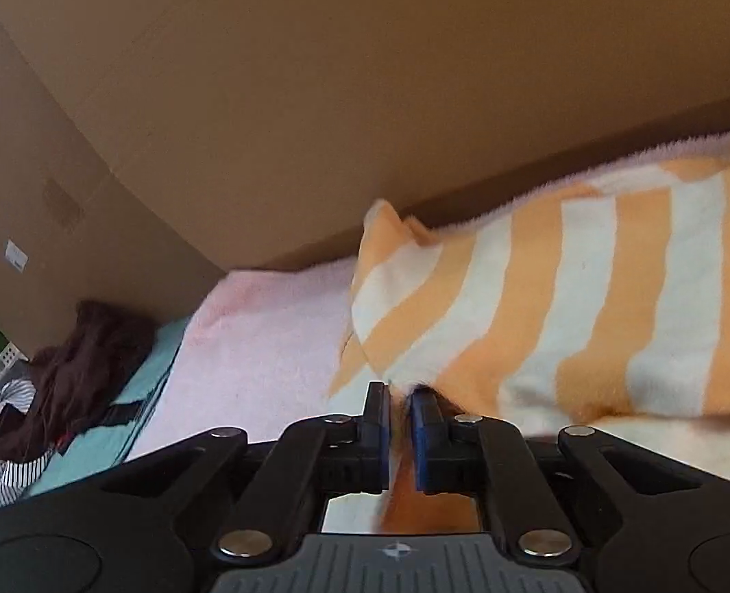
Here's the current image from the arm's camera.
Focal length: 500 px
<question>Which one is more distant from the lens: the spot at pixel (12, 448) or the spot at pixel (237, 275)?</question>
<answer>spot at pixel (12, 448)</answer>
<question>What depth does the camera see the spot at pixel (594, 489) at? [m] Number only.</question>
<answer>0.069</answer>
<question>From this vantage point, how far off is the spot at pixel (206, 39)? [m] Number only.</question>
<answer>0.261</answer>
